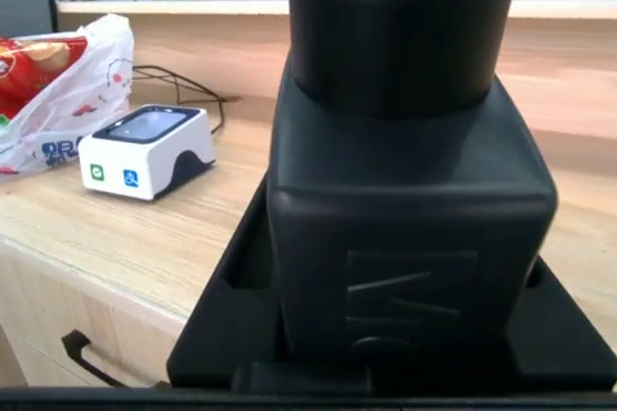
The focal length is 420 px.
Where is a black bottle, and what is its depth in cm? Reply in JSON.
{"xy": [412, 197], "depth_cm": 5.5}
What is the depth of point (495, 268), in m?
0.060
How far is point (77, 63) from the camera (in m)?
0.526
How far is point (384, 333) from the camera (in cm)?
6.8
